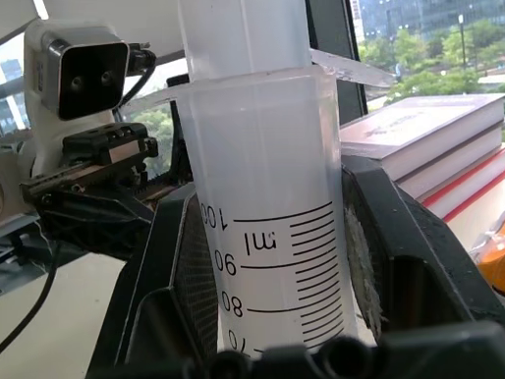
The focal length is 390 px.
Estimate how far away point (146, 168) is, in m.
0.229
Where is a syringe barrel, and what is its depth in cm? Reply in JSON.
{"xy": [261, 130], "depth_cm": 7.6}
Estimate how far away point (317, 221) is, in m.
0.081
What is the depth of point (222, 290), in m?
0.088
